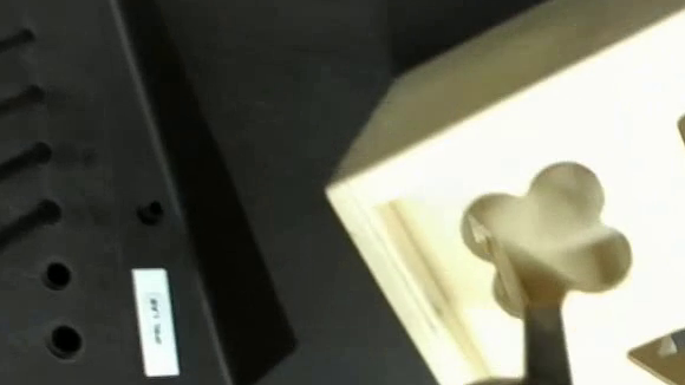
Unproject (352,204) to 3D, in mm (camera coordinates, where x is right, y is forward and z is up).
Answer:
(3, 211, -3)

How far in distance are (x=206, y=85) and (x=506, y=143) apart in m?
0.181

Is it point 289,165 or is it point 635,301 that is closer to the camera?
point 635,301

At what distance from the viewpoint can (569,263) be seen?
0.225 meters

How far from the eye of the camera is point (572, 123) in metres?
0.199

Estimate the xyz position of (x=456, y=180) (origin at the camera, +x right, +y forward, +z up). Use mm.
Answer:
(27, 208, 3)

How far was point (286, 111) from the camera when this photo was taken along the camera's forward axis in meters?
0.353

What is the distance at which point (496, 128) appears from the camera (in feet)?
0.653

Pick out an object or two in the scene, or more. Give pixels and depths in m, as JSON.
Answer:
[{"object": "tabletop", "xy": [311, 14], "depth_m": 0.340}, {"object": "wooden box", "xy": [667, 232], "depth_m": 0.209}]

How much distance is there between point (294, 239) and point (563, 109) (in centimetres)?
19.3

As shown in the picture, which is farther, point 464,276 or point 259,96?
point 259,96

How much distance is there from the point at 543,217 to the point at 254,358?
0.568 ft

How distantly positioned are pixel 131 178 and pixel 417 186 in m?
0.161

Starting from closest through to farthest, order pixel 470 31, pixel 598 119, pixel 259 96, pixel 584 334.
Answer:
pixel 598 119, pixel 584 334, pixel 470 31, pixel 259 96

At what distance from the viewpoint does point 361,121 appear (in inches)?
13.75

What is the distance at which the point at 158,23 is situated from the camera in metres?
0.348

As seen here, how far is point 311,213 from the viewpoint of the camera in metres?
0.366

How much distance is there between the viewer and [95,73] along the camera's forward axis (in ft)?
1.102
